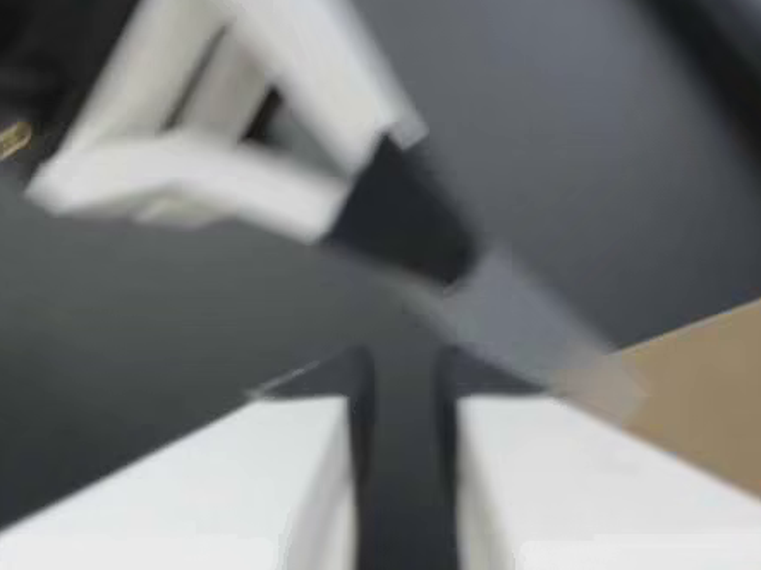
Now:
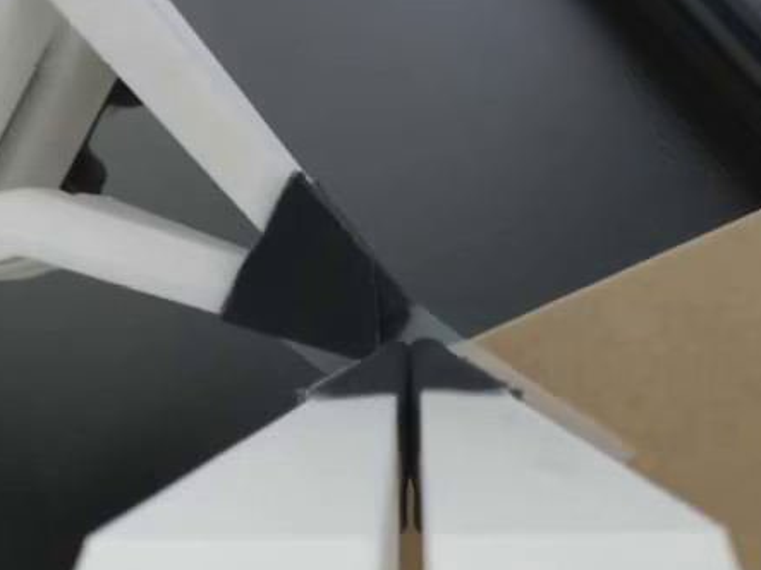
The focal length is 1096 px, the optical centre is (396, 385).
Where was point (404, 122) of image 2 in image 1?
[547, 206]
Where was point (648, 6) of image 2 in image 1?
[754, 116]
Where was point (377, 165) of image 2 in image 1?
[524, 239]
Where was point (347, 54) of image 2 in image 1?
[502, 149]
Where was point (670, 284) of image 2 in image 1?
[758, 326]
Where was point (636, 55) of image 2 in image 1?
[742, 157]
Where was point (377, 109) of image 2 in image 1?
[525, 194]
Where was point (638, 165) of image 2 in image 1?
[740, 247]
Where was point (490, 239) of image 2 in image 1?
[615, 301]
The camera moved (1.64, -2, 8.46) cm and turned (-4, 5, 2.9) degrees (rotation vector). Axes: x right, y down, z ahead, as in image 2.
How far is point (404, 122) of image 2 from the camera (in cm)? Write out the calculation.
In image 1: (547, 206)
Lens distortion: small
With the camera's turn undone = (547, 206) rotated by (4, -5, -2.9) degrees = (441, 123)
Parallax in x = 441 - 404 = 37 px
Pixels from centre = 441 - 396 = 45 px
Depth = (focal length * move right - pixels from centre * move ahead) / parallax = (1096 * 1.64 - 45 * 8.46) / 37 = (1797.44 - 380.7) / 37 = 1416.74 / 37 = 38.3 cm
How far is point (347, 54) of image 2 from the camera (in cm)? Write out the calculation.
In image 1: (502, 149)
Lens distortion: small
With the camera's turn undone = (502, 149) rotated by (4, -5, -2.9) degrees = (393, 66)
Parallax in x = 393 - 347 = 46 px
Pixels from centre = 393 - 396 = -3 px
Depth = (focal length * move right - pixels from centre * move ahead) / parallax = (1096 * 1.64 - (-3) * 8.46) / 46 = (1797.44 - (-25.38)) / 46 = 1822.82 / 46 = 39.6 cm
